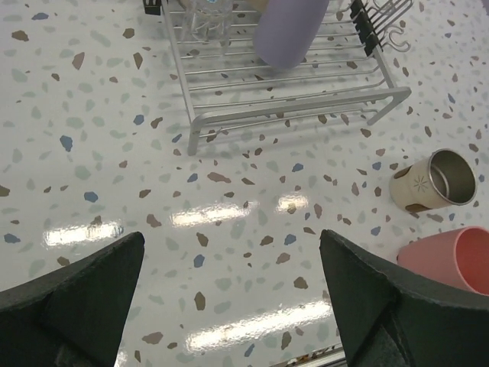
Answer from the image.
Sideways direction for the beige cup near (429,176) to reach alignment with the gripper, in image terms: left.
With respect to the fingertips, the coral-pink cup near (452,258) shows up on the right side of the frame.
The beige cup near (429,176) is the target; the vertical direction the coral-pink cup near (452,258) needs to travel in the image is up.
